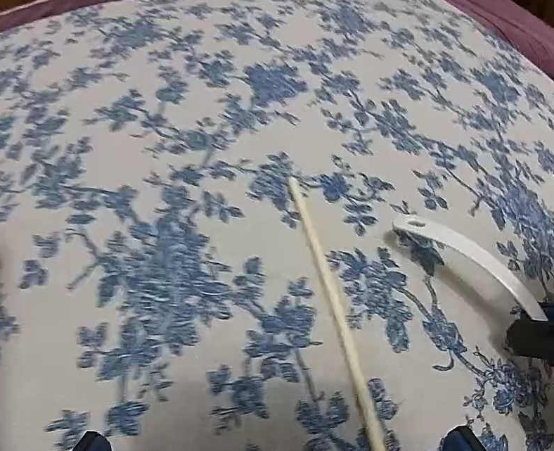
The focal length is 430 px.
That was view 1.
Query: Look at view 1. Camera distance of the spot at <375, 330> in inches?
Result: 7.4
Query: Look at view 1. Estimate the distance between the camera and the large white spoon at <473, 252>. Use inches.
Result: 7.9
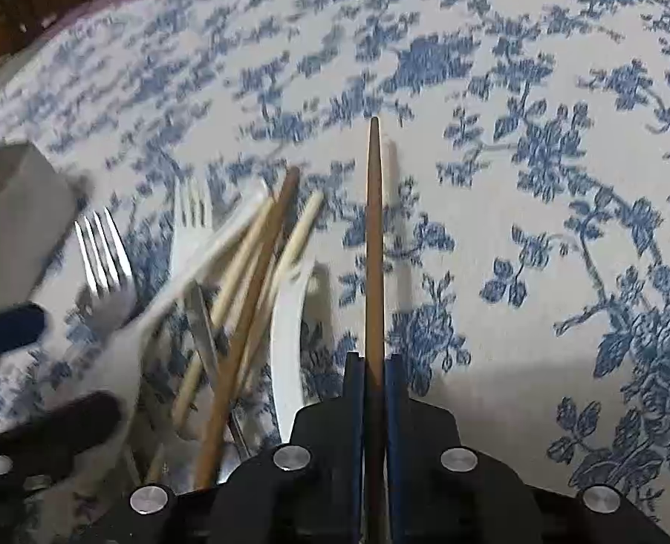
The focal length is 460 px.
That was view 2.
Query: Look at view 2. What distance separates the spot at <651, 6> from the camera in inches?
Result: 9.1
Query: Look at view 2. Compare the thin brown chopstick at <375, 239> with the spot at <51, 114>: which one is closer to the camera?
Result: thin brown chopstick at <375, 239>
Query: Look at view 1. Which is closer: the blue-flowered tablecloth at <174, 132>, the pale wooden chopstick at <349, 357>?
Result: pale wooden chopstick
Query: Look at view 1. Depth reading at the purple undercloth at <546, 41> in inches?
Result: 32.8
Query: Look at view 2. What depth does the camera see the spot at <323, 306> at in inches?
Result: 6.8
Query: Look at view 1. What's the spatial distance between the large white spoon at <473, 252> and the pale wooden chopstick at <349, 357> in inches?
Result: 3.3
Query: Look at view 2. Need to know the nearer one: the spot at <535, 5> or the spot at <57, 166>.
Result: spot at <535, 5>
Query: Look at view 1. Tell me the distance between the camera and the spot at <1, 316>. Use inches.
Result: 7.1
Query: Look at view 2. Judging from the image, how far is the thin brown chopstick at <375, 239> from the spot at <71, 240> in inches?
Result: 8.0
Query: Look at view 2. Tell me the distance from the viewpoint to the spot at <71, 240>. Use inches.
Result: 9.8
